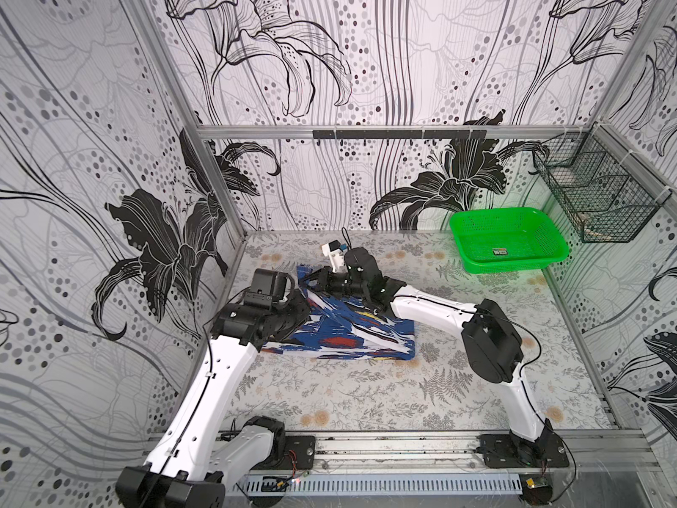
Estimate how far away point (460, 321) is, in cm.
55.6
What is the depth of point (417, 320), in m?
0.637
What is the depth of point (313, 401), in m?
0.837
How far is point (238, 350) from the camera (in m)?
0.467
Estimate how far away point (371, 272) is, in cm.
68.5
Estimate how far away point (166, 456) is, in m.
0.381
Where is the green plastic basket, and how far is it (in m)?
(485, 242), 1.194 m
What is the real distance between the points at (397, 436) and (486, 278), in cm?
59.6
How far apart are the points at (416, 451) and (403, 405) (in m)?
0.109
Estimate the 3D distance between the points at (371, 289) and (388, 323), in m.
0.256
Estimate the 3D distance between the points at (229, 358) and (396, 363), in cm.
54.6
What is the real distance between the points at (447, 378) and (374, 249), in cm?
53.0
